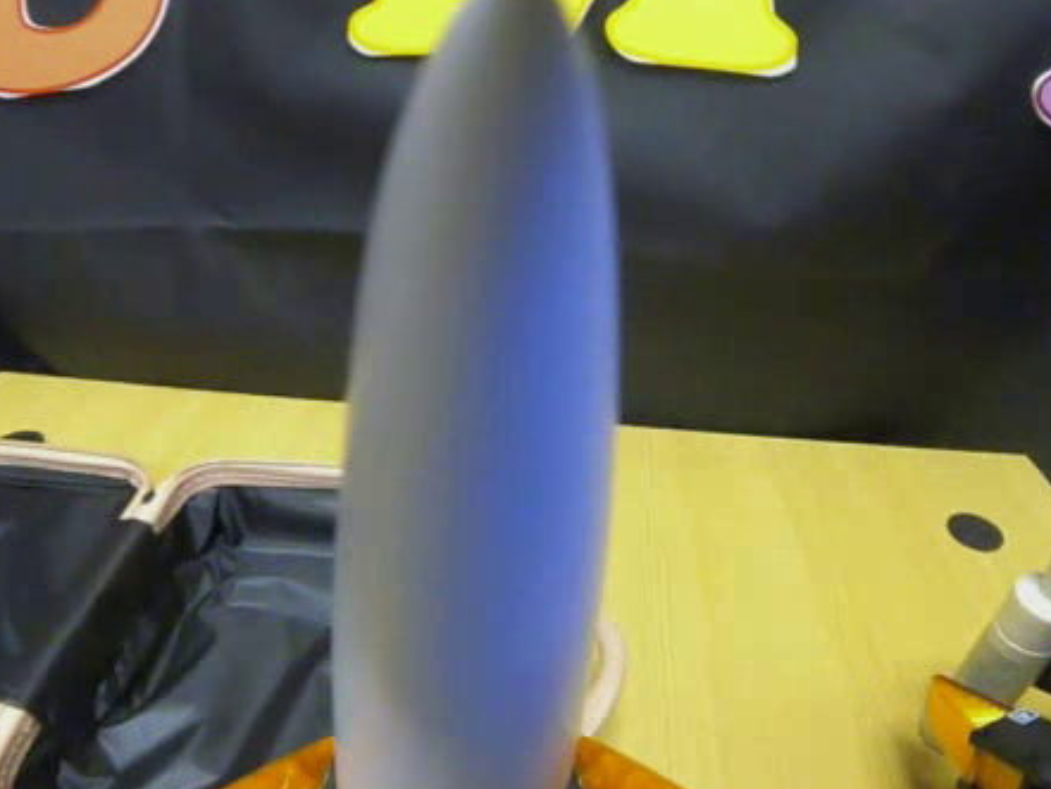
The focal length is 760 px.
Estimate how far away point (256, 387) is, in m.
0.71
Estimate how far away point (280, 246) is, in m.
0.63
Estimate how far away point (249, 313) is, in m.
0.67
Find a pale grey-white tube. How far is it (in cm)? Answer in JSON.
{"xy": [482, 320], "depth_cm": 6.7}
